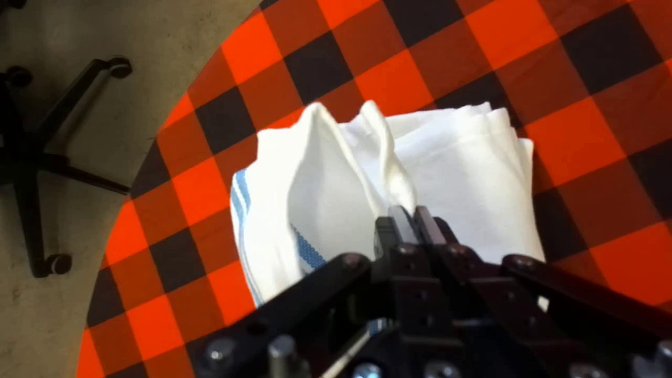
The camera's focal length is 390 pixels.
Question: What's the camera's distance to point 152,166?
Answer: Point 152,166 sits about 313 mm away.

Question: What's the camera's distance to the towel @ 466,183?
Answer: The towel @ 466,183 sits about 225 mm away.

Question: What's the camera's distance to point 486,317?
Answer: Point 486,317 sits about 95 mm away.

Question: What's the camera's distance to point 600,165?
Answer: Point 600,165 sits about 227 mm away.

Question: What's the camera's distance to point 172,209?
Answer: Point 172,209 sits about 306 mm away.

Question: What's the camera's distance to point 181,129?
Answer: Point 181,129 sits about 306 mm away.

